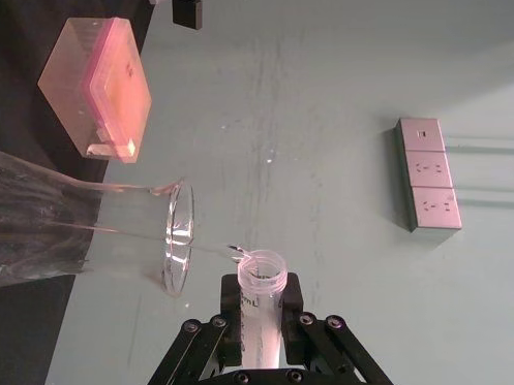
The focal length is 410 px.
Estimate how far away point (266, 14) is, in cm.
111.3
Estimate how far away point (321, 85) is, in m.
0.990
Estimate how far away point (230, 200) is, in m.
0.836
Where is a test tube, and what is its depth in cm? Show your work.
Position in the image: (258, 342)
Edge pixels: (241, 309), (281, 309)
Size in pixels = 281 − 241 = 40 px
Actual size ≈ 1.5 cm
Distance = focal length × actual size / size in pixels = 410 × 1.5 / 40 = 15.4 cm
